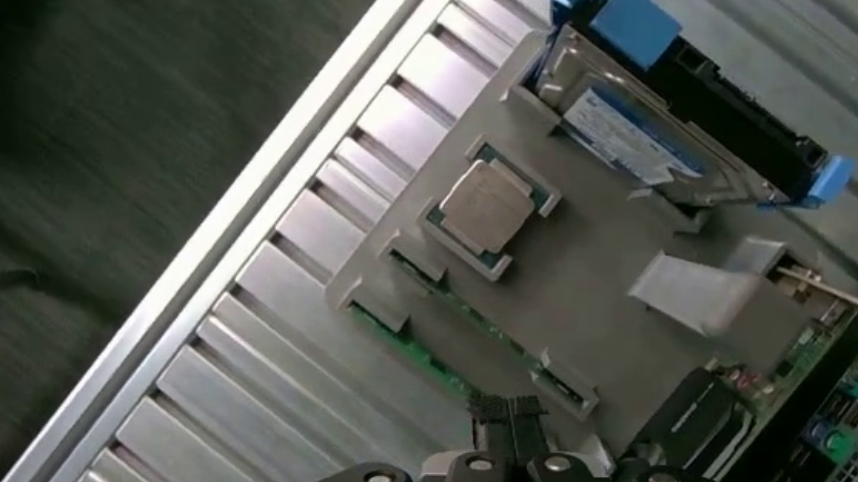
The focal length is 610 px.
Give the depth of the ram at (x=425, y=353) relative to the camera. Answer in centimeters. 35
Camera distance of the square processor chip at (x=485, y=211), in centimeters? 34
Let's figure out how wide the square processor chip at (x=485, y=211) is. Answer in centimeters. 4
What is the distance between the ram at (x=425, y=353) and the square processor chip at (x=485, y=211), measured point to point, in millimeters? 88
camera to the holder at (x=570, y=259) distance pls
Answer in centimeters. 36
